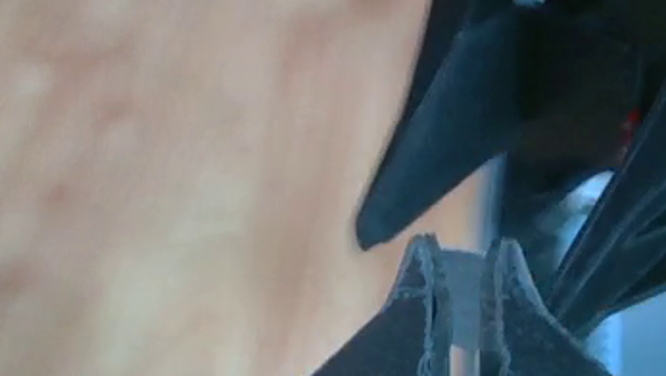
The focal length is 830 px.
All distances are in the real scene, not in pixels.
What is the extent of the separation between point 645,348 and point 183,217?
365mm

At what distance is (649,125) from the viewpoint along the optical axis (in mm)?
201

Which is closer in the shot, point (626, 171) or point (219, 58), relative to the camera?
point (626, 171)

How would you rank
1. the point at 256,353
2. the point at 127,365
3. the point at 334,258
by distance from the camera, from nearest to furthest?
1. the point at 127,365
2. the point at 256,353
3. the point at 334,258

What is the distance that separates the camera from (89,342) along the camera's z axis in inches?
17.13

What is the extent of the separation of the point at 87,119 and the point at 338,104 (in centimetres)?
16.5

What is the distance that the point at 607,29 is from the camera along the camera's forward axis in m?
0.24

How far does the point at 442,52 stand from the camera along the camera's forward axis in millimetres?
243

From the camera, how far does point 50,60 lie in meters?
0.48

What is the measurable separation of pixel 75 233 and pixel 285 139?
0.464 feet

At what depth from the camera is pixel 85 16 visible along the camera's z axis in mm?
504

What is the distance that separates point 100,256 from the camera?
454mm

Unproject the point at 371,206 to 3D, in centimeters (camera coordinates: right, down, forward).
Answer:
(1.2, 0.5, 24.6)

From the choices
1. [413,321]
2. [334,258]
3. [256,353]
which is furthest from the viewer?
[334,258]

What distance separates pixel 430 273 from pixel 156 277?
1.188ft

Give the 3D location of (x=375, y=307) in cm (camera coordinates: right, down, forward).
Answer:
(2.8, 7.4, 52.2)

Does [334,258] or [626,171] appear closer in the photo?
[626,171]

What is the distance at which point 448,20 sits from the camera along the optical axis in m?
0.24

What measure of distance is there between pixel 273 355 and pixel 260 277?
0.05 meters

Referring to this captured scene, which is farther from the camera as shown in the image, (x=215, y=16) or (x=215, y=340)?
(x=215, y=16)

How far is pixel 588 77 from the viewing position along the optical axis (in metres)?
0.25

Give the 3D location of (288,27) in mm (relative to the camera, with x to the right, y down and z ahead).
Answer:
(-28, -109, 574)

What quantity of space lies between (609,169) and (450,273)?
0.528 ft
